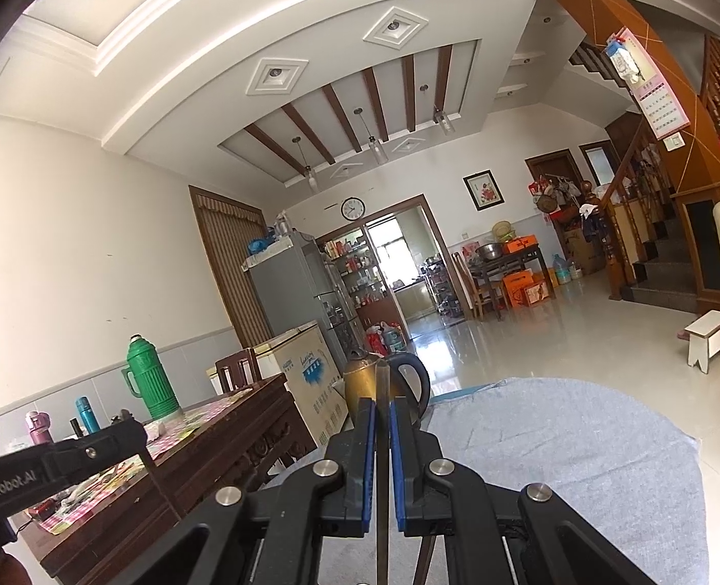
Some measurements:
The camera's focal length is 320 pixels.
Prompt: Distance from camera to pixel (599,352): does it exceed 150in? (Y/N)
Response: N

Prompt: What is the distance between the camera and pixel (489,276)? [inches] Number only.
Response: 158.0

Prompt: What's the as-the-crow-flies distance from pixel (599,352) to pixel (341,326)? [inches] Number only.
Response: 99.8

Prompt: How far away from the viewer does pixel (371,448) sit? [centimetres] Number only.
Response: 8.8

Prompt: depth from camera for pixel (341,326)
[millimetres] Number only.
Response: 3415

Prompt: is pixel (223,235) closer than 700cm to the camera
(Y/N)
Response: Y

